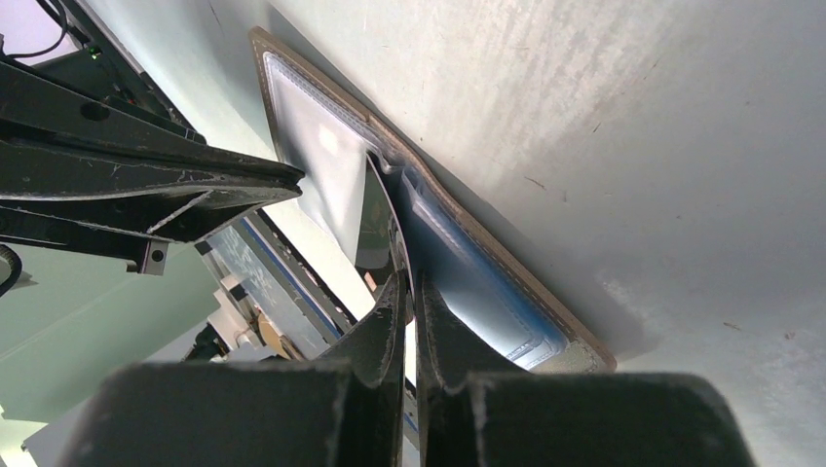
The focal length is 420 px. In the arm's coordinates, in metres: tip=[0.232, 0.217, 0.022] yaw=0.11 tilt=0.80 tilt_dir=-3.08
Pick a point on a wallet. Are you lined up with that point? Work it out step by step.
Wallet: pixel (506, 283)
Spot straight below the gripper: (439, 259)
Offset right in the picture: about 0.031 m
Offset up in the picture: about 0.023 m, ignoring height (the point only appears below the landing spot because of the viewpoint)
Picture right, in the arm's axes = (cos(yaw), sin(yaw)) = (cos(0.11), sin(0.11)) = (0.994, 0.110)
Picture up, in the arm's axes = (-sin(yaw), cos(yaw)) = (-0.110, 0.994)
Move = offset right * picture right + offset up * picture up = 0.031 * (0.994, 0.110) + 0.023 * (-0.110, 0.994) = (0.028, 0.026) m
Target = tip + move = (0.232, 0.217) + (0.028, 0.026) = (0.260, 0.243) m
Length of the move = sqrt(0.028^2 + 0.026^2) = 0.038 m
Lined up (within 0.02 m)? 0.038 >= 0.02, so no
